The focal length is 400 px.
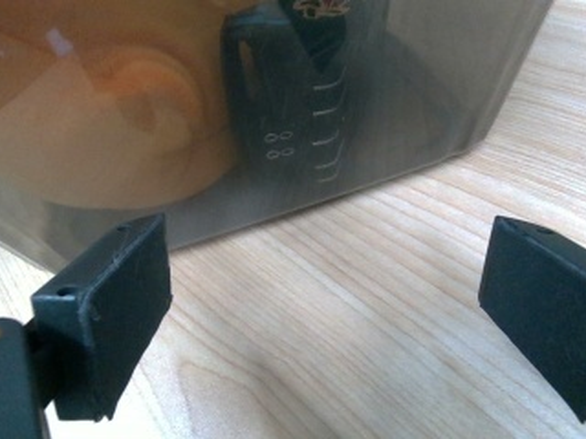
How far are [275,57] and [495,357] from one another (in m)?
0.105

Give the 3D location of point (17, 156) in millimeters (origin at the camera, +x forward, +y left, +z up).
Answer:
(98, 70, 16)

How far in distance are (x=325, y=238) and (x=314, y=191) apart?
0.018 metres

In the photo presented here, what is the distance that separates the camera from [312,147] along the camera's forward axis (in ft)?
0.426

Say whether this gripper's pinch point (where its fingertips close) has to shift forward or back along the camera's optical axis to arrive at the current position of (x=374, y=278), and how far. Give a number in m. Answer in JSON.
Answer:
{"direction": "forward", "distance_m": 0.025}

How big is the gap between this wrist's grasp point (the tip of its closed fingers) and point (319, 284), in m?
0.030

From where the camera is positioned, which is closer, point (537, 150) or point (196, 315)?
point (196, 315)

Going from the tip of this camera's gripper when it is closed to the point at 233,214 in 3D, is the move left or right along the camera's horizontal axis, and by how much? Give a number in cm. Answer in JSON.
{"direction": "left", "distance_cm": 2.8}

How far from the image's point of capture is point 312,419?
0.113 meters

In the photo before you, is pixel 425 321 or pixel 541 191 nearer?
pixel 425 321

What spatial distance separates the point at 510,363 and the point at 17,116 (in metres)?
0.145

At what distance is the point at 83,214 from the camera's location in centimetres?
10.3

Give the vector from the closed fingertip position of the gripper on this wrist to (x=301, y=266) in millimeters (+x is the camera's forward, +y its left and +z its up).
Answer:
(32, 4, -8)

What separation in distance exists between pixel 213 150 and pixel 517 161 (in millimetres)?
122

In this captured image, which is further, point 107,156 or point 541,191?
point 541,191

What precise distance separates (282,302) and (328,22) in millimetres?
87

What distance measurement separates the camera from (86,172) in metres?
0.109

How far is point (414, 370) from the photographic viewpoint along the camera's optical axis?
11.8 cm

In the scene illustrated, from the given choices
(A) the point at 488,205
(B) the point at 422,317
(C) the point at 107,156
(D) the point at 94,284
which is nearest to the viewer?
(D) the point at 94,284

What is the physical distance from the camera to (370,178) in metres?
0.152

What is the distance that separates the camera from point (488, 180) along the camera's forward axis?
15.7cm

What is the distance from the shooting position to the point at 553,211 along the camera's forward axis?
0.145 meters

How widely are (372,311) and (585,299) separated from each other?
0.069 metres

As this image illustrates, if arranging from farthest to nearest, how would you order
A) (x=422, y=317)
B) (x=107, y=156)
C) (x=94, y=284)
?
(x=422, y=317) > (x=107, y=156) > (x=94, y=284)

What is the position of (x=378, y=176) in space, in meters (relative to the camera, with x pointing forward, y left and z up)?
(0.153, -0.033, 0.017)

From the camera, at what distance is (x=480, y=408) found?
0.359ft

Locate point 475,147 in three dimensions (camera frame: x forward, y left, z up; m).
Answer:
(0.167, -0.076, 0.030)
